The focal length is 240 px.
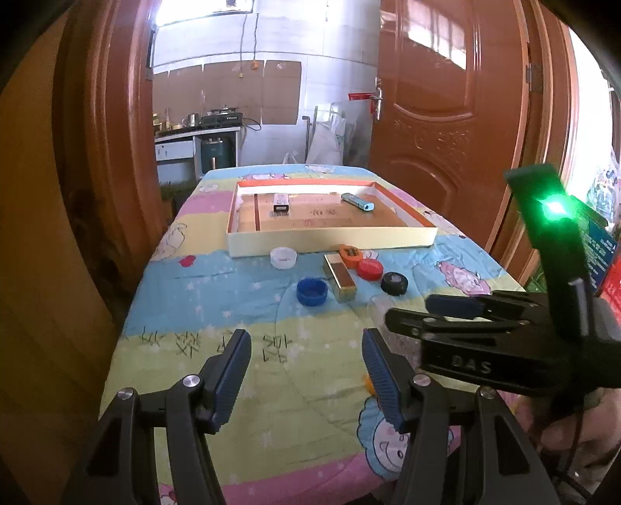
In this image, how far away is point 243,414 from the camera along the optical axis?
13.4cm

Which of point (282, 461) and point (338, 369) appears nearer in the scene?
point (282, 461)

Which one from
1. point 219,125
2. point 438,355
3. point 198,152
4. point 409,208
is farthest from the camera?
point 198,152

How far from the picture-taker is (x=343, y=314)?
0.218 metres

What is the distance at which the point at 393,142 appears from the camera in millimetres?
938

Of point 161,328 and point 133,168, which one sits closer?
point 161,328

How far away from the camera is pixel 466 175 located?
59.6cm

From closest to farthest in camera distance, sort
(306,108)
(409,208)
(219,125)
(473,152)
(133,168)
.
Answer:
(133,168)
(409,208)
(473,152)
(219,125)
(306,108)

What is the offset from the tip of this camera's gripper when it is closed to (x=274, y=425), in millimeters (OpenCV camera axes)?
(-22, 65, 1)

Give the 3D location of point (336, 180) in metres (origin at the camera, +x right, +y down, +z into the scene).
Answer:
(0.059, -0.192, 0.476)

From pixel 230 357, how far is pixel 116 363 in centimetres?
14.6

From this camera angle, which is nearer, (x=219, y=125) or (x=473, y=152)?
(x=473, y=152)

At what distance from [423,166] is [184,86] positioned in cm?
209.8

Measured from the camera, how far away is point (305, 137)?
1970 millimetres

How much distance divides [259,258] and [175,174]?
200.1cm

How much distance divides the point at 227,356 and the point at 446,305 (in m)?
0.181

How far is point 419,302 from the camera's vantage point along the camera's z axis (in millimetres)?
234

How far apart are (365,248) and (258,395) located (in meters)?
0.230

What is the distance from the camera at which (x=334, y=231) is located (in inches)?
11.26

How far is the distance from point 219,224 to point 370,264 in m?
0.230

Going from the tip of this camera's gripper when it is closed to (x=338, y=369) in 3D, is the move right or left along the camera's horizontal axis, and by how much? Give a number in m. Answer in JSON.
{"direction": "right", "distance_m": 0.023}

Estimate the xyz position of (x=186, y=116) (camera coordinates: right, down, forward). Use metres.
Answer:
(-1.101, -1.407, 1.610)

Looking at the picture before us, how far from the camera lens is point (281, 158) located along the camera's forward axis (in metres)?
2.034

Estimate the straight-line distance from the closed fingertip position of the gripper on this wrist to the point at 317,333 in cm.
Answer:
7.1

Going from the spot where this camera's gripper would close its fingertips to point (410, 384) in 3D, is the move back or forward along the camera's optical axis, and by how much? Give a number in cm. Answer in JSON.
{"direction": "back", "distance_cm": 5.7}

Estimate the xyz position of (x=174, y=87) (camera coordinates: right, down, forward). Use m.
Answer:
(-1.212, -1.657, 1.403)

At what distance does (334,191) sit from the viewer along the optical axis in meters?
0.487
